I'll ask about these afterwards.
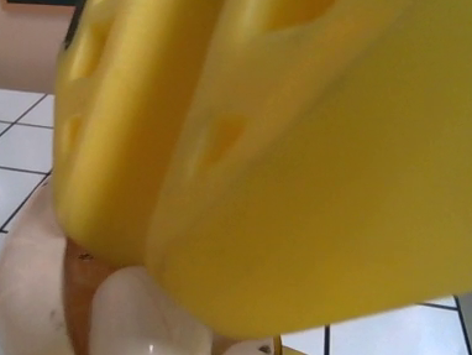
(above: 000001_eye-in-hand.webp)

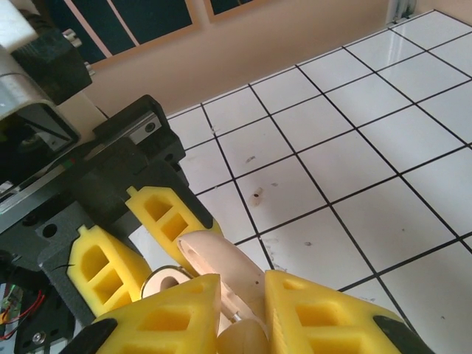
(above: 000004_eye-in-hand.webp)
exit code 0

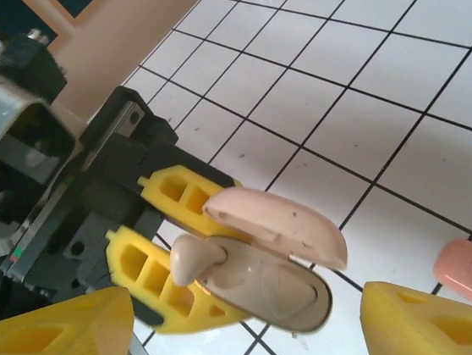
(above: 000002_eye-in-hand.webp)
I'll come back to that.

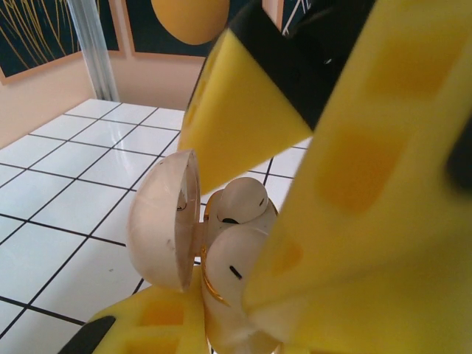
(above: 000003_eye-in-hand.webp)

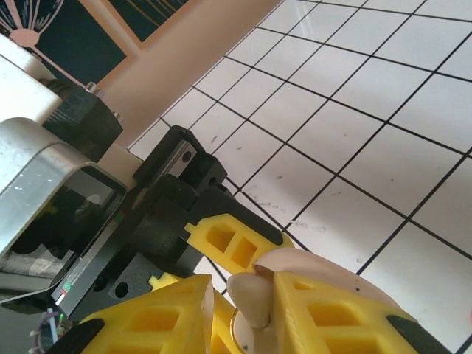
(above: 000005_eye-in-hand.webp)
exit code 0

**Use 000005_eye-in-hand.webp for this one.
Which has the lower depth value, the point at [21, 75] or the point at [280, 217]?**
Going with the point at [21, 75].

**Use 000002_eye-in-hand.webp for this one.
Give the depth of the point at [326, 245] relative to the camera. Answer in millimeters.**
I'd estimate 103 millimeters.

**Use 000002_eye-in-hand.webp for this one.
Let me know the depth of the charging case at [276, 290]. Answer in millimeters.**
Approximately 110 millimeters.

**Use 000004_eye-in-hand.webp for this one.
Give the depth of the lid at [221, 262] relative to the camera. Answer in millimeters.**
It's 100 millimeters away.

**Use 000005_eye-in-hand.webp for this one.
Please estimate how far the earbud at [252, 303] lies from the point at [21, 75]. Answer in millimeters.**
I'd say 97 millimeters.

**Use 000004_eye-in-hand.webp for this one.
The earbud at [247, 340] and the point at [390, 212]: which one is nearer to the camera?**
Closer: the earbud at [247, 340]

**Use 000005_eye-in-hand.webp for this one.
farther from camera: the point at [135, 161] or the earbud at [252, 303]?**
The point at [135, 161] is farther.

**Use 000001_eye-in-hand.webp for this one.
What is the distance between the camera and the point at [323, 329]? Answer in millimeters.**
It's about 366 millimeters away.

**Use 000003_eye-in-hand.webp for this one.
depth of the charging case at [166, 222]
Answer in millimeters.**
Approximately 63 millimeters.

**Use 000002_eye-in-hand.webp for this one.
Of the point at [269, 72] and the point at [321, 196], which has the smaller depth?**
the point at [321, 196]

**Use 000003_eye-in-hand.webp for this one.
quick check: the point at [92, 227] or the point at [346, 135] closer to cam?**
The point at [346, 135] is nearer the lens.

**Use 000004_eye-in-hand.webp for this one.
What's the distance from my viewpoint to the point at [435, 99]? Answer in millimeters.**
I'd say 438 millimeters.

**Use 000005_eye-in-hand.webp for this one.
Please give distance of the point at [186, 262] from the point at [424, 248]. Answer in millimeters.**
It's about 264 millimeters.

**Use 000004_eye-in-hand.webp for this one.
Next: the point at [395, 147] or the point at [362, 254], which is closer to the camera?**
the point at [362, 254]

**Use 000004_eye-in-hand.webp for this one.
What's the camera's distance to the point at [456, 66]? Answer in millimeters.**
Somewhere near 468 millimeters.

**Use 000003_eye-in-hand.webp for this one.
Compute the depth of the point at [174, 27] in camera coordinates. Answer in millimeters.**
Estimated at 649 millimeters.

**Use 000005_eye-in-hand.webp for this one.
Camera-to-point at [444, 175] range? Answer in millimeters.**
Roughly 324 millimeters from the viewpoint.

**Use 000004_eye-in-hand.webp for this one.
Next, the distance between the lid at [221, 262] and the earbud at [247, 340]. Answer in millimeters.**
Around 28 millimeters.

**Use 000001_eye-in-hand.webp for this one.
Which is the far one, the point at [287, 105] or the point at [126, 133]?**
That would be the point at [126, 133].

